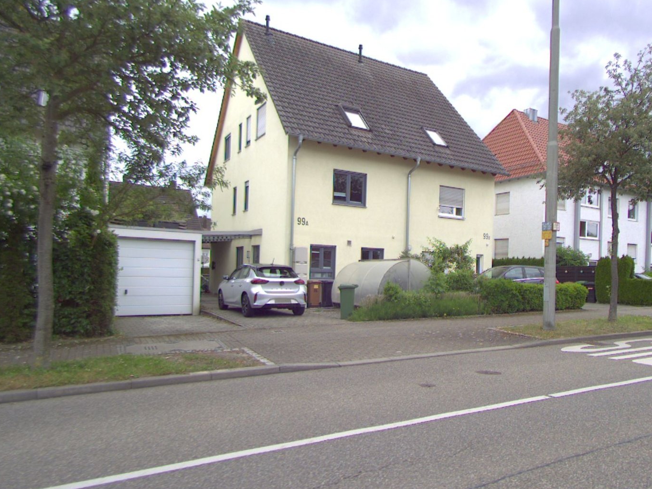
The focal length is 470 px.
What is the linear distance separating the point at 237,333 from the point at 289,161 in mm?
8554

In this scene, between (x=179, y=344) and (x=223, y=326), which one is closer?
(x=179, y=344)

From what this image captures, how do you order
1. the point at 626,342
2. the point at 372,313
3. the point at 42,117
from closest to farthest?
the point at 42,117 → the point at 626,342 → the point at 372,313

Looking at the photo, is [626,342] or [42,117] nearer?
[42,117]

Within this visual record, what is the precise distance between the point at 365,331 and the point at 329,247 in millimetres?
7865

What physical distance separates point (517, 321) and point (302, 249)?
772 cm

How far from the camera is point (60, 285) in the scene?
917 cm

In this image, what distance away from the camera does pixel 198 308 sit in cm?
1480

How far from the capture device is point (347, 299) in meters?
12.6

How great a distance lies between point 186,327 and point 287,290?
11.9ft

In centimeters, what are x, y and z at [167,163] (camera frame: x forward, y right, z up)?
(934, -297, 147)

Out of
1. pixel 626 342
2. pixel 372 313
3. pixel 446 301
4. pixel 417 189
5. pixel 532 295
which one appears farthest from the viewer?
pixel 417 189

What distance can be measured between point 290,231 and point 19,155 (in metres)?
8.71

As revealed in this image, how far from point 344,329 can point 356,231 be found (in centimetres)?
823

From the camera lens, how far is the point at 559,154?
40.5ft

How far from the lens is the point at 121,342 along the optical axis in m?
8.47

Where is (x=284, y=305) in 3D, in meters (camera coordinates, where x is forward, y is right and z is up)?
(14.88, -1.26, -1.85)

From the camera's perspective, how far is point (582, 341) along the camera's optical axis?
9.16 meters

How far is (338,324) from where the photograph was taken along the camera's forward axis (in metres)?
10.4

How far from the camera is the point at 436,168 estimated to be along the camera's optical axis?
1956 cm

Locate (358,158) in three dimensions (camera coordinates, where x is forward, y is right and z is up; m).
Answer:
(17.97, 1.26, 3.12)

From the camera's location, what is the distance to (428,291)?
1335 centimetres

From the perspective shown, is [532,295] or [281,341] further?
[532,295]
